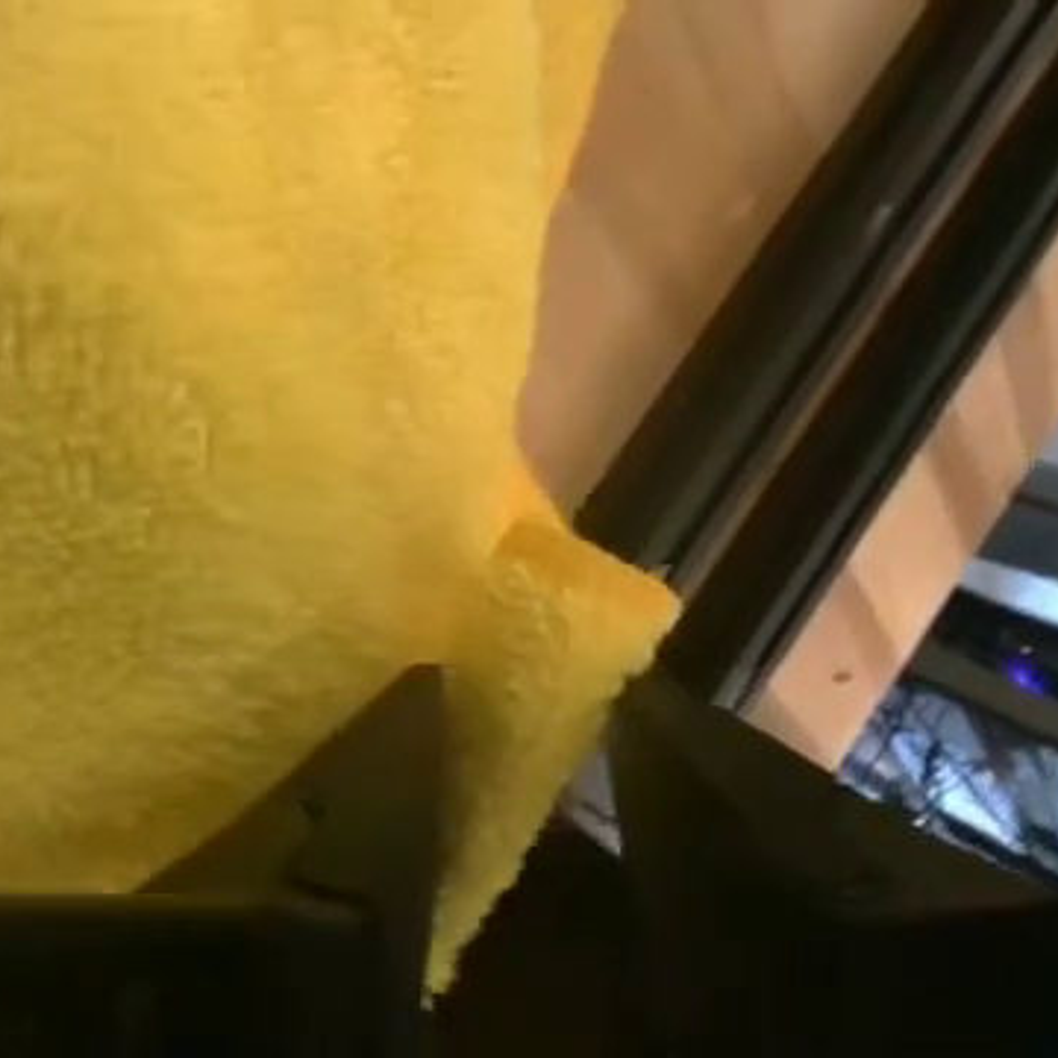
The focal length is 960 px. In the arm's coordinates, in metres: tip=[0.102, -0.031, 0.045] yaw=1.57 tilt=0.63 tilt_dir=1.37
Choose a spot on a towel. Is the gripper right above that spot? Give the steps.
Towel: pixel (551, 648)
Where the gripper would land: (527, 697)
Error right in the image ≈ 0.000 m
Error up in the image ≈ 0.008 m
Image right, in the arm's axes = (cos(yaw), sin(yaw)) = (cos(1.57), sin(1.57)) = (0.001, 1.000)
Image up, in the arm's axes = (-sin(yaw), cos(yaw)) = (-1.000, 0.001)
Move = error right * image right + error up * image up = 0.000 * (0.001, 1.000) + 0.008 * (-1.000, 0.001) = (-0.008, 0.000) m
Goal = tip + move = (0.102, -0.031) + (-0.008, 0.000) = (0.094, -0.031) m
Length of the move = sqrt((-0.008)^2 + 0.000^2) = 0.008 m
Lined up (within 0.02 m)? 0.008 < 0.02, so yes
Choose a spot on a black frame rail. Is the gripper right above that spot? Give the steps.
Black frame rail: pixel (815, 386)
Where the gripper would land: (527, 697)
Error right in the image ≈ 0.131 m
Error up in the image ≈ -0.002 m
Image right, in the arm's axes = (cos(yaw), sin(yaw)) = (cos(1.57), sin(1.57)) = (0.001, 1.000)
Image up, in the arm's axes = (-sin(yaw), cos(yaw)) = (-1.000, 0.001)
Move = error right * image right + error up * image up = 0.131 * (0.001, 1.000) + (-0.002) * (-1.000, 0.001) = (0.002, 0.131) m
Goal = tip + move = (0.102, -0.031) + (0.002, 0.131) = (0.104, 0.100) m
Length of the move = sqrt(0.002^2 + 0.131^2) = 0.131 m
Lined up (within 0.02 m)? 0.131 >= 0.02, so no
